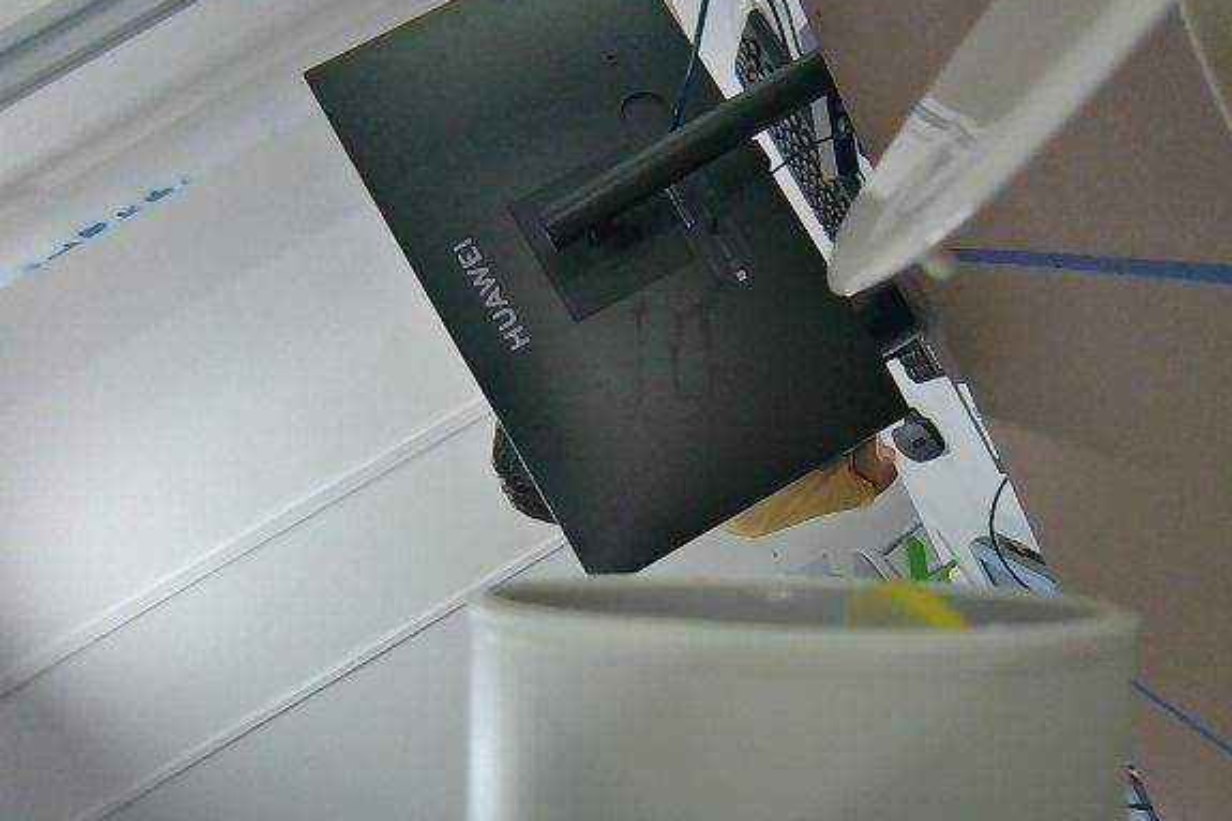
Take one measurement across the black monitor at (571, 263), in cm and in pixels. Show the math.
Physical size ≈ 31.5 cm
Edge pixels: (450, 333), (762, 154)
Apparent size = √((762 − 450)² + (333 − 154)²) = 360 px
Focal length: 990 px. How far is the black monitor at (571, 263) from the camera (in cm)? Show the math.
Distance from the camera = focal length × physical size / apparent size = 990 × 31.5 / 360 = 86.6 cm
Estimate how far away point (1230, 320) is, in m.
0.458
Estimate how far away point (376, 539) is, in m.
2.661
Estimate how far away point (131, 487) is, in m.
2.533
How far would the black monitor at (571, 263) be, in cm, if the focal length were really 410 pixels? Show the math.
Distance from the camera = focal length × physical size / apparent size = 410 × 31.5 / 360 = 35.9 cm
